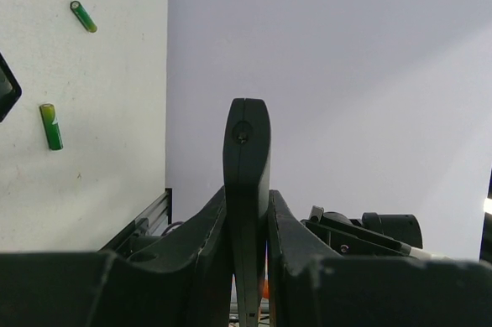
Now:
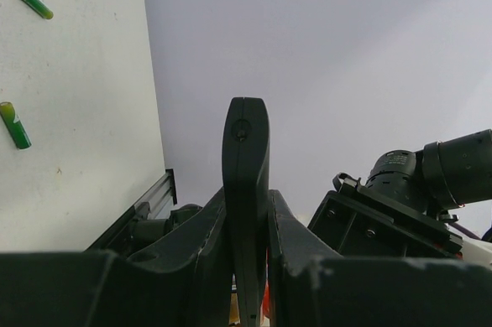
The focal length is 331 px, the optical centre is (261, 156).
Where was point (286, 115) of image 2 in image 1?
[289, 147]
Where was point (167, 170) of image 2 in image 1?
[166, 189]
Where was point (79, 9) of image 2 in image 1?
[115, 26]
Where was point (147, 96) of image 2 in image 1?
[158, 114]
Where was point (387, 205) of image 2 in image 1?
moved
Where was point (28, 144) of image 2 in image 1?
[61, 146]
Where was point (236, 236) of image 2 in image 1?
on the gripper
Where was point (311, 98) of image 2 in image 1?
[315, 133]
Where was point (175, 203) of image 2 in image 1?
[169, 222]
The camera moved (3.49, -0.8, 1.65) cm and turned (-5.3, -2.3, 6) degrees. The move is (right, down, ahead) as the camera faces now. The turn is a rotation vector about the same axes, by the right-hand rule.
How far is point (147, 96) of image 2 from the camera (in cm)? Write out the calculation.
In image 1: (158, 114)
Lens distortion: small
Corrected for the turn = (158, 114) rotated by (5.3, 2.3, -6) degrees = (166, 94)
Shift in x = 166 − 147 = 19 px
Pixels from centre = 166 − 261 = -95 px
Depth = (focal length × move right − pixels from centre × move ahead) ÷ shift = (331 × 3.49 − (-95) × 1.65) ÷ 19 = (1155.19 − (-156.75)) ÷ 19 = 1311.94 ÷ 19 = 69.0 cm
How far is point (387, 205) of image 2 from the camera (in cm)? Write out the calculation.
In image 1: it moved, so can't triangulate
Depth ≈ 23.5 cm
